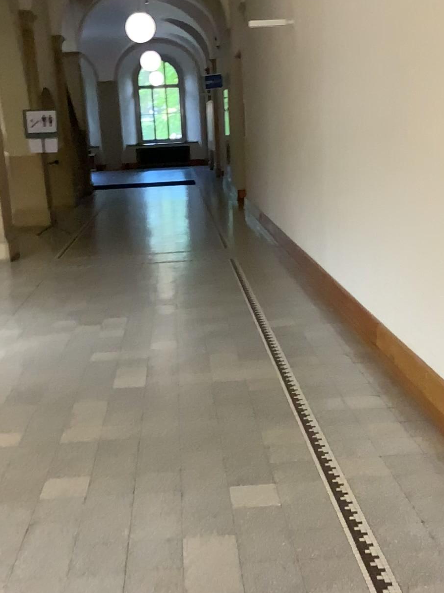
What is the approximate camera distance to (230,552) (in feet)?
9.06

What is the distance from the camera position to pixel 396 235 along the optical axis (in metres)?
4.59

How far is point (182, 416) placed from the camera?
413 cm

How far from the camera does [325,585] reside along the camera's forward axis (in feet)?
8.32

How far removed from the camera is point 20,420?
4.15 metres

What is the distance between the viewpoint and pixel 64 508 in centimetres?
315

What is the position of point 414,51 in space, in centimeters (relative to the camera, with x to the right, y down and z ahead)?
(99, -126, 412)

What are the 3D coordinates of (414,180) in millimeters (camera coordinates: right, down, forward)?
(1012, -608, 4189)

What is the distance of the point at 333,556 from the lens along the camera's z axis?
107 inches

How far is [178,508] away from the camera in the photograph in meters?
3.12

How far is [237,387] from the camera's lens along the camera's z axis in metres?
4.54

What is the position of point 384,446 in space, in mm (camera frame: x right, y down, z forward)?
(755, 692, 3636)
